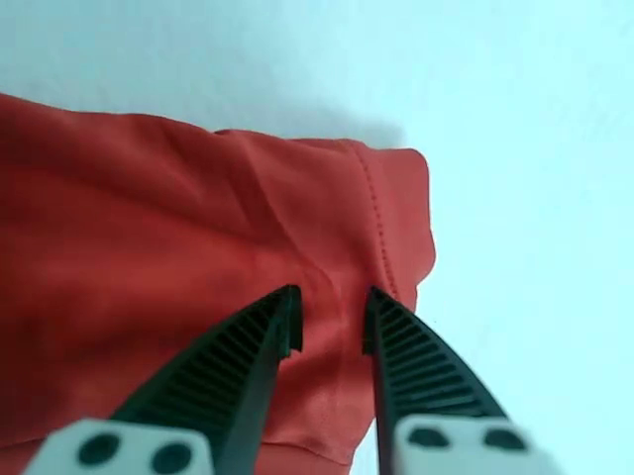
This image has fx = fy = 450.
Which one is closer to the lens, the spot at column 354, row 97 or the spot at column 545, row 426, in this image? spot at column 354, row 97
Which lies at the greater depth: the spot at column 138, row 148 or the spot at column 513, row 182? spot at column 513, row 182
Is the separation between the spot at column 506, row 253 and the camera under 8 in? Reply YES or NO. YES
What's the distance to the spot at column 315, row 389 from the camera position? Answer in inches. Round it. Leave out the unit. 6
The spot at column 495, row 152 closer than 3 in to the lens? Reply YES or NO. NO
Give the 3D distance separating the spot at column 138, row 148 and the spot at column 495, row 152. Answer in inches. Round it. Leave out the unit. 4
Estimate the real-world distance between the spot at column 506, row 253 and the spot at column 354, row 97. Answer in inches. Round it. Leave out the unit. 3
